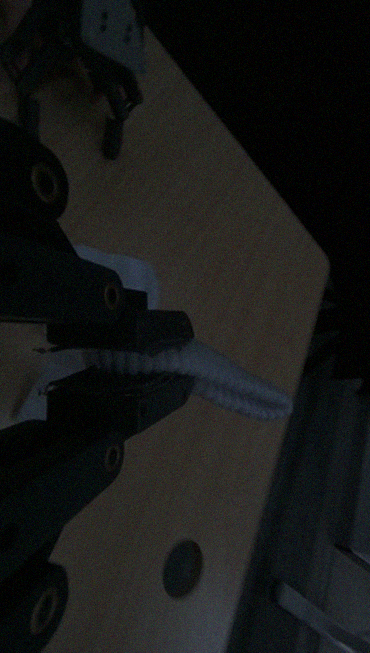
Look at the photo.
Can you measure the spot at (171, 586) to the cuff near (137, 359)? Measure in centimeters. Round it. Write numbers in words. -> thirty-three centimetres
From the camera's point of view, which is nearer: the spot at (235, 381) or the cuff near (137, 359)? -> the cuff near (137, 359)
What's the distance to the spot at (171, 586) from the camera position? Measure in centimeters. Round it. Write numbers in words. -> thirty-two centimetres
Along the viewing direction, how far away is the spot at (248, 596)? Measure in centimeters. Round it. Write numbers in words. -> one hundred eighteen centimetres
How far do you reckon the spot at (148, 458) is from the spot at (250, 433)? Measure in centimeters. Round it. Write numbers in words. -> fifteen centimetres
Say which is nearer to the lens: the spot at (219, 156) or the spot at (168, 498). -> the spot at (168, 498)
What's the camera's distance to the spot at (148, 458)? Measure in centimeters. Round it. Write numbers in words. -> thirty-four centimetres
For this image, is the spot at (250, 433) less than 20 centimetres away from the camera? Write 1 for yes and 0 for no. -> 0
